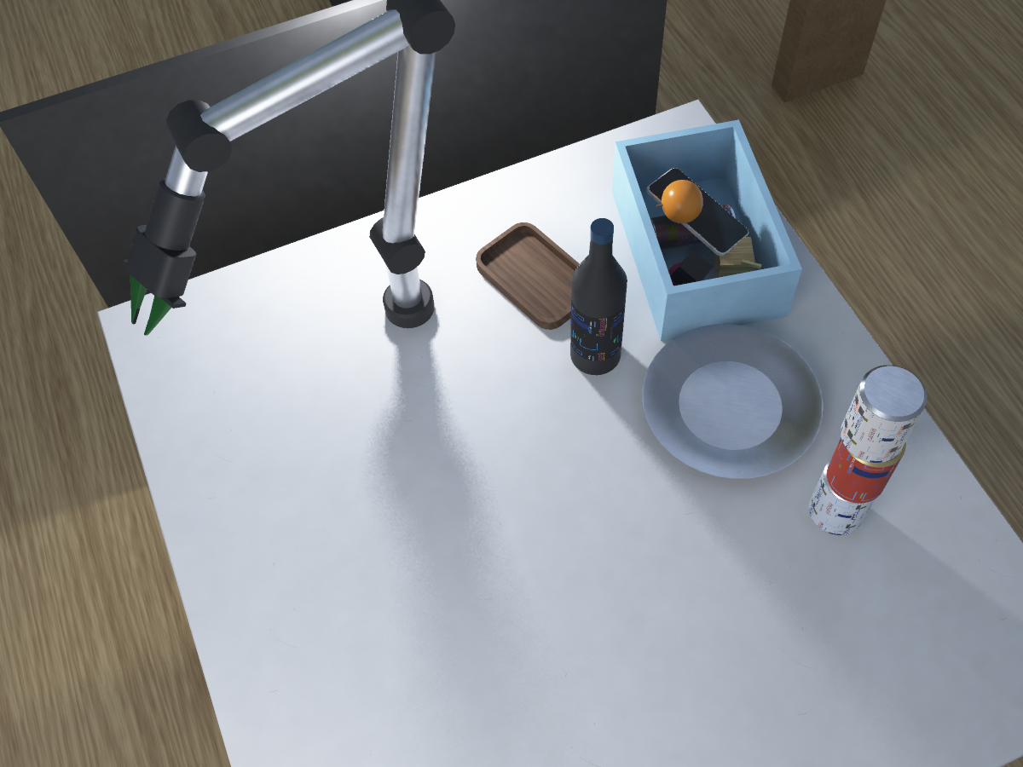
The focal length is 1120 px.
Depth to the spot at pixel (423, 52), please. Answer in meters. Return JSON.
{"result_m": 1.31}

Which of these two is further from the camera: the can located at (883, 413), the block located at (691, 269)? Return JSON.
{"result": "block"}

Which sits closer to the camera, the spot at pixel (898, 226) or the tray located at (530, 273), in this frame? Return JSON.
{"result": "tray located at (530, 273)"}

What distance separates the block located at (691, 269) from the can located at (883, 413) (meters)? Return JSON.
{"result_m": 0.47}

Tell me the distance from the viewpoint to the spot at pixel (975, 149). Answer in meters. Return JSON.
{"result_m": 2.94}

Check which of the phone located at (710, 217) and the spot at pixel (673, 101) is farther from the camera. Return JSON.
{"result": "spot at pixel (673, 101)"}

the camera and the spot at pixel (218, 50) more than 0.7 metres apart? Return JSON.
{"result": true}

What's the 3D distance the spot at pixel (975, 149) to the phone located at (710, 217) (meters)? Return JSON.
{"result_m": 1.56}

